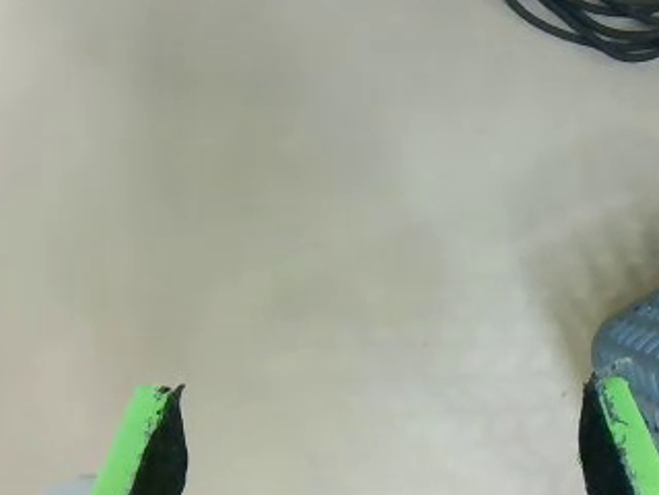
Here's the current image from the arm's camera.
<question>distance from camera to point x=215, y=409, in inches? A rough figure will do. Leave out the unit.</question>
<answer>13</answer>
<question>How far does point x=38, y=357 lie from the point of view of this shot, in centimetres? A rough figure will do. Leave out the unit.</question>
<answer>33</answer>
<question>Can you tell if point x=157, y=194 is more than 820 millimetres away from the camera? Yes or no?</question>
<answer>No.</answer>
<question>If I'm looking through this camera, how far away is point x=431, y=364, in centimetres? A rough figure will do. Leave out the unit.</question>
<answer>33</answer>
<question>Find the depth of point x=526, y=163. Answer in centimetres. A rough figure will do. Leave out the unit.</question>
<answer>33</answer>
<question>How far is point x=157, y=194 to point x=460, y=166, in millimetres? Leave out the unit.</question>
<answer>138</answer>
